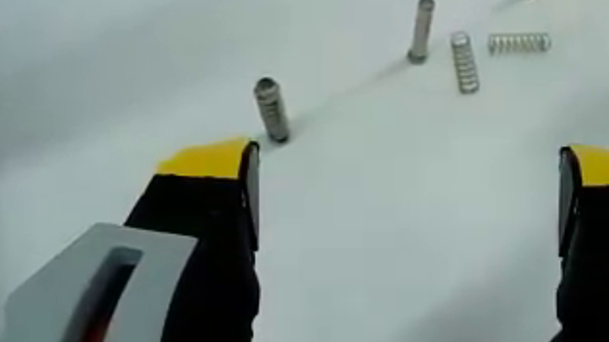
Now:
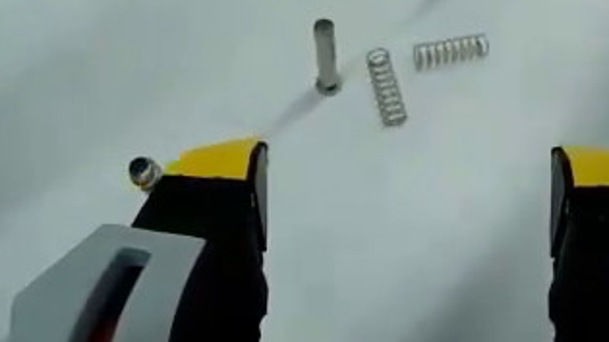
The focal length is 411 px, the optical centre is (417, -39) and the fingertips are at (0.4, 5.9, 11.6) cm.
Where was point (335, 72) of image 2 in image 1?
[426, 45]
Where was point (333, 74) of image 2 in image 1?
[424, 46]
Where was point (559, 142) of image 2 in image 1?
[574, 140]
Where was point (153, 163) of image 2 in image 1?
[276, 85]
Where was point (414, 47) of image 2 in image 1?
[489, 36]
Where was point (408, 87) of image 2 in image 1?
[483, 67]
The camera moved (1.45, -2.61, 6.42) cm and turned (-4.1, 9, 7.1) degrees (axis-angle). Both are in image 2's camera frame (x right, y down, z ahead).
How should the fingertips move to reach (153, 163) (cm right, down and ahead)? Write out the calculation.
Match in image 1: (276, 85)
Lens distortion: too large to triangulate
Depth: about 14.3 cm
Right of the camera: about -12.1 cm
Down from the camera: about 9.3 cm
Offset = (right, down, depth) - fingertips = (-12.1, 9.3, 14.3) - (0.4, 5.9, 11.6) = (-12.5, 3.4, 2.7) cm
Between the fingers? no
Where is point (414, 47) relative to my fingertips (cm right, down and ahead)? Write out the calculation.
Match in image 1: (489, 36)
Lens distortion: small
With the camera's turn undone = (489, 36) rotated by (4.1, -9, -7.1) degrees = (430, 0)
Shift in y = 0 - 47 = -47 px
Pixels from centre = 0 - (-39) = 39 px
Depth = (focal length * move down - pixels from centre * move ahead) / shift = (411 * (-2.61) - 39 * 6.42) / (-47) = (-1072.71 - 250.38) / (-47) = -1323.09 / (-47) = 28.2 cm
Right of the camera = (x - centre x) * depth / focal length = (414 - 417) * 28.2 / 411 = -0.2 cm
Down from the camera = (y - centre y) * depth / focal length = (47 - (-39)) * 28.2 / 411 = 5.9 cm
Offset = (right, down, depth) - fingertips = (-0.2, 5.9, 28.2) - (0.4, 5.9, 11.6) = (-0.6, 0.0, 16.6) cm
Between the fingers? no
